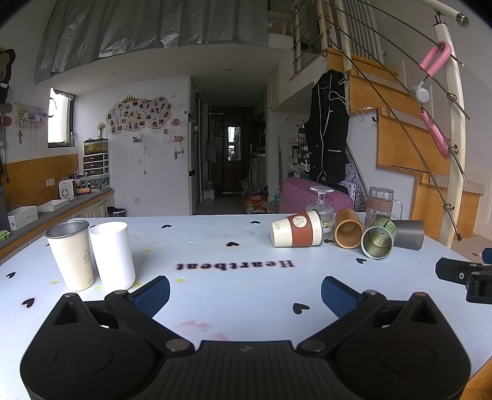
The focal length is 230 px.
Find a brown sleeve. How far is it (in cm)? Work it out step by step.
Pixel: (297, 229)
Edge pixels: (291, 231), (312, 228)
Size in pixels = √((312 − 291)² + (231 − 228)²) = 21 px
Real size ≈ 4.3 cm
Depth = focal length × real size / size in pixels = 230 × 4.3 / 21 = 47.1 cm
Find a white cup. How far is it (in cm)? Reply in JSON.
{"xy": [113, 255], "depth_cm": 27.8}
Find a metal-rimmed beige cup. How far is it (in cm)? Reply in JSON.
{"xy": [71, 255], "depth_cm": 26.1}
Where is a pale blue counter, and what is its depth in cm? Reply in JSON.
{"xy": [246, 295], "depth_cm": 31.3}
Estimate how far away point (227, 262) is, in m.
0.409
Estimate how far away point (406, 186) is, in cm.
61.0
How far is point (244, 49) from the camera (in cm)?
160.7
